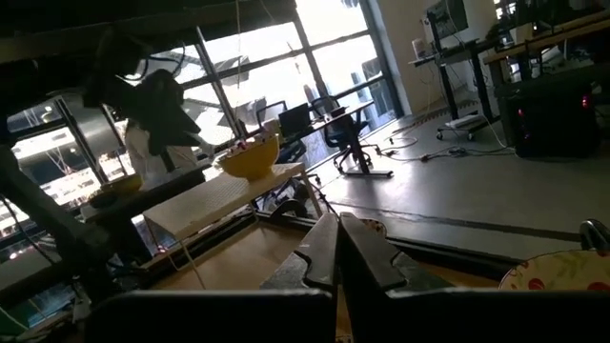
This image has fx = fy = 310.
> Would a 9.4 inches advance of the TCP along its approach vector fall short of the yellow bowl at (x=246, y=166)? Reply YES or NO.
YES.
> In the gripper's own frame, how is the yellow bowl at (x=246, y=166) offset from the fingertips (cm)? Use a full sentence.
The gripper should go 11.7 centimetres left, 11.6 centimetres down and 38.7 centimetres forward.
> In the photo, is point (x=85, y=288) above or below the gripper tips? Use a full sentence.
In the photo, point (x=85, y=288) is below the gripper tips.
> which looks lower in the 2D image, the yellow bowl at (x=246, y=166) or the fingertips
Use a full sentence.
In the 2D image, the fingertips appear lower than the yellow bowl at (x=246, y=166).
